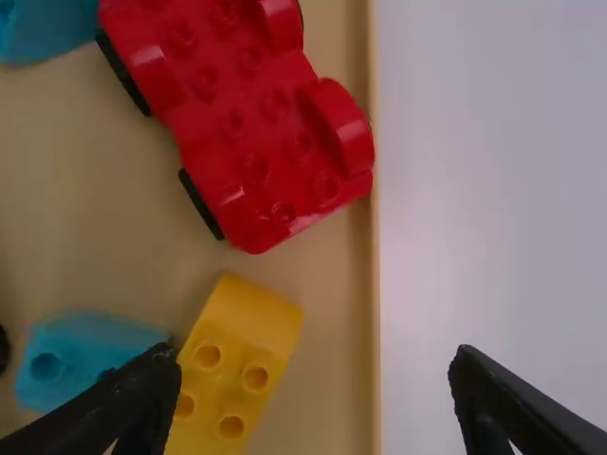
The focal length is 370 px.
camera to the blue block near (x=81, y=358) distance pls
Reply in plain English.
I'd estimate 0.106 meters.
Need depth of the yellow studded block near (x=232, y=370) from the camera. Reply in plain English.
0.115 meters from the camera.
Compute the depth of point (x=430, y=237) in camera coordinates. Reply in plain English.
It's 0.151 meters away.
